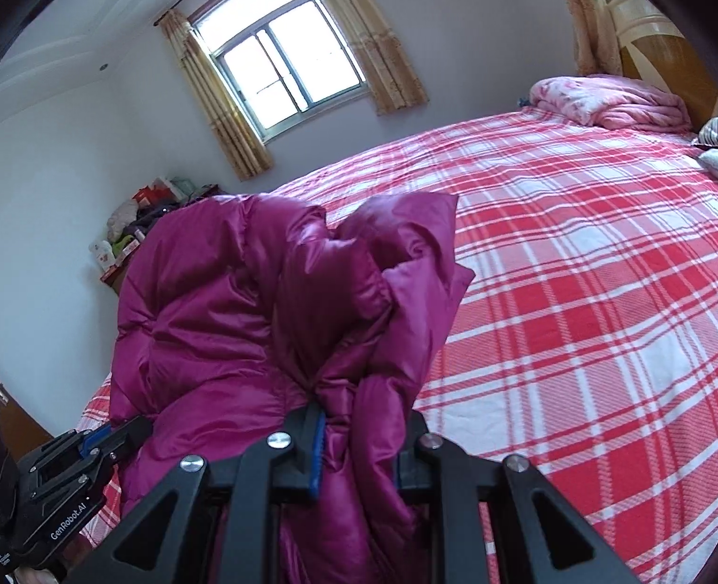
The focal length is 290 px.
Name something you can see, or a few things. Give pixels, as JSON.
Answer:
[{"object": "folded pink quilt", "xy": [608, 102]}]

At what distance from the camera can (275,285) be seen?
0.120 meters

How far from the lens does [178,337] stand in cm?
12.7

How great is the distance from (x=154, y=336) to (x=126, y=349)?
37mm

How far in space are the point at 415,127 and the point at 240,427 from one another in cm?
210.9

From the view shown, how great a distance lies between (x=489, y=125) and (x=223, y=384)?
1079 millimetres

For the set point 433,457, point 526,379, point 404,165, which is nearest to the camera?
point 433,457

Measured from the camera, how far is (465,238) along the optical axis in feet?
1.077

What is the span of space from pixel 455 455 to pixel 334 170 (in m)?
1.163

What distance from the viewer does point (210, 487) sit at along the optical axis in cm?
5.6

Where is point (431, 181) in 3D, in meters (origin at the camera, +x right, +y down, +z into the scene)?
(0.141, -0.215, 0.524)

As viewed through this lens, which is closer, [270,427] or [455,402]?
[270,427]

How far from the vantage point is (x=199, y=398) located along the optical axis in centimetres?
11.4

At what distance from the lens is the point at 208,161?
6.909ft

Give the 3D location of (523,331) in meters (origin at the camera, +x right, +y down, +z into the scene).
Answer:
(0.128, 0.029, 0.198)

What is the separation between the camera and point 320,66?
165.9 cm

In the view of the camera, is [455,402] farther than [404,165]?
No

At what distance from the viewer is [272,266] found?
0.121 metres
